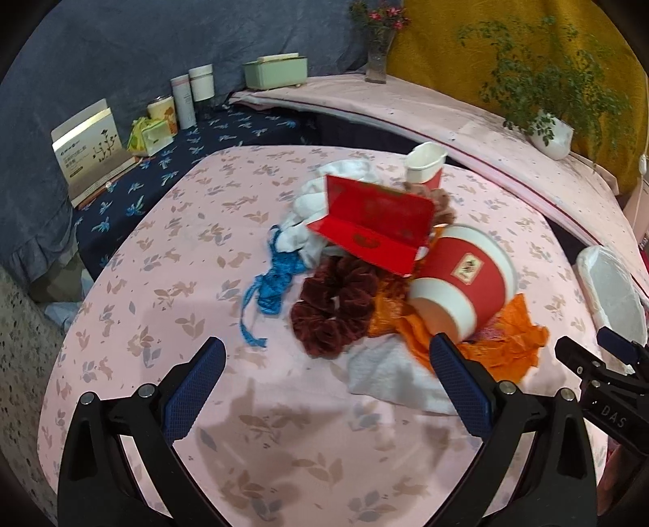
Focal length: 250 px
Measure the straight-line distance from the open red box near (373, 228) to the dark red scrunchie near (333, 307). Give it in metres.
0.078
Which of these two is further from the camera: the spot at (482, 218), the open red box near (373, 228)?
spot at (482, 218)
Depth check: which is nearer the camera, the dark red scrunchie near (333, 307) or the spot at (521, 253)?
dark red scrunchie near (333, 307)
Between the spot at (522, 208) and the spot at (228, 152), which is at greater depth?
spot at (228, 152)
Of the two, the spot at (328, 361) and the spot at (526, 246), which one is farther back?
spot at (526, 246)
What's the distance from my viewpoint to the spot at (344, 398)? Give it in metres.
0.164
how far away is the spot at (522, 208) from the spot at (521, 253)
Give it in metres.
0.139
